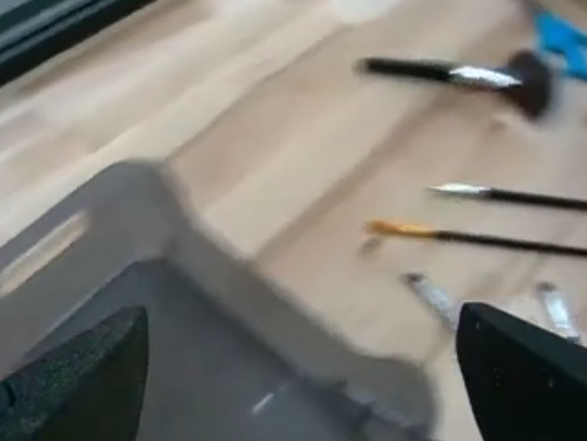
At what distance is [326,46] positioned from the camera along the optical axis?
48.0cm

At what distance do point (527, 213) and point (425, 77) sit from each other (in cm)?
13.4

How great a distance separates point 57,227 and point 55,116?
16.2 centimetres

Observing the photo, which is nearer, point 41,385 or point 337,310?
point 41,385

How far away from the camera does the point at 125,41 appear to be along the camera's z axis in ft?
1.513

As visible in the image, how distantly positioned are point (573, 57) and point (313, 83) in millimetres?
214

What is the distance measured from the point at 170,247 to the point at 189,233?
0.067ft

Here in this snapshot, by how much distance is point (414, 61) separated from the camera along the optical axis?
481 millimetres

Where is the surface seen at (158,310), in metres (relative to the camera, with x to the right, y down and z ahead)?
(-0.079, 0.052, 0.340)

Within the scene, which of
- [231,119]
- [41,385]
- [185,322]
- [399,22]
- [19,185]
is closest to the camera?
[41,385]

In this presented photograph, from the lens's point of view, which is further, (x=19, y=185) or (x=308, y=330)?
(x=19, y=185)

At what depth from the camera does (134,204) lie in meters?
0.304

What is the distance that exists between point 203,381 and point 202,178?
13.9cm

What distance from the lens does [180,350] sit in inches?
12.96

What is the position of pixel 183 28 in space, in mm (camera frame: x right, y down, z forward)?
(-90, -156, 476)

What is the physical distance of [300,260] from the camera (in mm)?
369

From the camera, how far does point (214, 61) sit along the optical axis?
45.8cm

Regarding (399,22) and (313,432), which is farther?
(399,22)

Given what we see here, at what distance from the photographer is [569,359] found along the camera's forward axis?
0.274 feet

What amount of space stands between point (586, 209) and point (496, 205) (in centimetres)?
6.1

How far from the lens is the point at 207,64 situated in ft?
1.495

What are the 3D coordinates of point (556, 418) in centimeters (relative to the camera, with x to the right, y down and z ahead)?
(3.4, 2.6, 8.0)

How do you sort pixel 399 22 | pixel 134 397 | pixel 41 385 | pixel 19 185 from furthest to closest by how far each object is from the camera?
pixel 399 22, pixel 19 185, pixel 134 397, pixel 41 385
